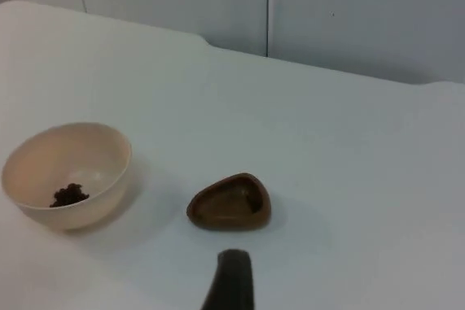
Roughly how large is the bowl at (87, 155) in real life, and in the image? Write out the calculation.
Actual span ≈ 13.9 cm
Edges: (2, 176), (127, 176)
Apparent span = 127 − 2 = 125 px
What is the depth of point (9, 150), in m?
0.694
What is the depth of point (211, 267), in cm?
52.0
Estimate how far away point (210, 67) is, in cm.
83.2
